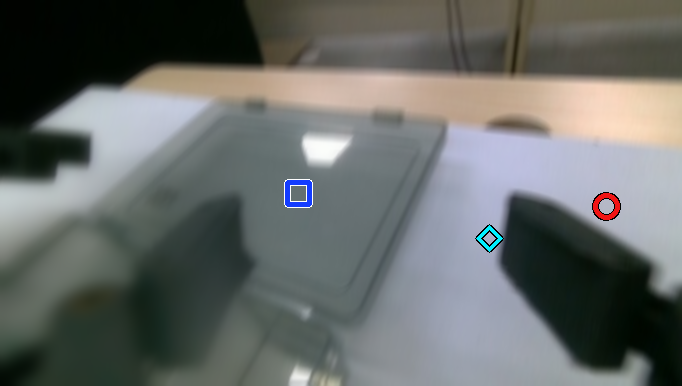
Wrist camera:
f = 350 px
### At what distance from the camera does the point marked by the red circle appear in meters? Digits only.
0.180

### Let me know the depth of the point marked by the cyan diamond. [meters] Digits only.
0.182

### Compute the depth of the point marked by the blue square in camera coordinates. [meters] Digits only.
0.237

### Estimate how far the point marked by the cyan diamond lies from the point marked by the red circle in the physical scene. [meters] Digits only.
0.062

